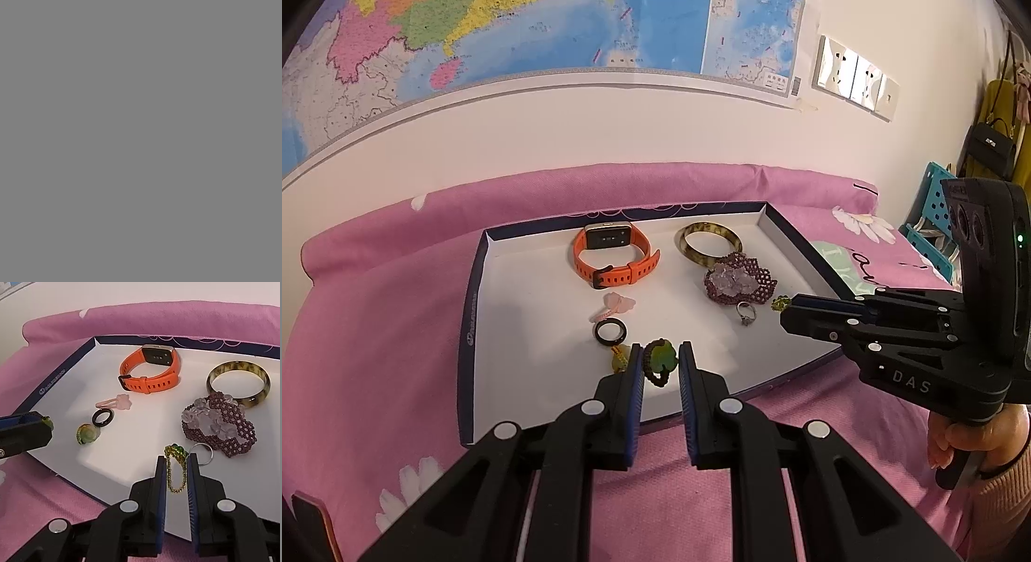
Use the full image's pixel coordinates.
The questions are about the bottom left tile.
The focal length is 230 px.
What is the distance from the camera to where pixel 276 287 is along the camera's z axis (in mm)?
200

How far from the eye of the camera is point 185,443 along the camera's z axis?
7.09 inches

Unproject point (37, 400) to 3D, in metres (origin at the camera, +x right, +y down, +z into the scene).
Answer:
(-0.126, -0.024, 0.259)

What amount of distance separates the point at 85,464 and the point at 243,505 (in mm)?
150

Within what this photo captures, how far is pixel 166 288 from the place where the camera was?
28.8cm

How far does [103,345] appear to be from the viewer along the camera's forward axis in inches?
12.25

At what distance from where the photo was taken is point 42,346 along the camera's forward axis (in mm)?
437

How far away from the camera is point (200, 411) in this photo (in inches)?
6.71

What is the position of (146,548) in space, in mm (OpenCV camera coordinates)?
(1, 43, 70)

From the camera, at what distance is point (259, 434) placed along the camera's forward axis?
16.2 cm

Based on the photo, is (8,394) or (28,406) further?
(8,394)

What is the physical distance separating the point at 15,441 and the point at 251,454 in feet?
0.533

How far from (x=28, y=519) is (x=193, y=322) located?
0.981 feet

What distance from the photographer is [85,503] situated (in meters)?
0.172

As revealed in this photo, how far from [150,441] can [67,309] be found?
1.284 ft

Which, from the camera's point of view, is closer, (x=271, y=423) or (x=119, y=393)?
(x=271, y=423)

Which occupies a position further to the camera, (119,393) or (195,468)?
(119,393)
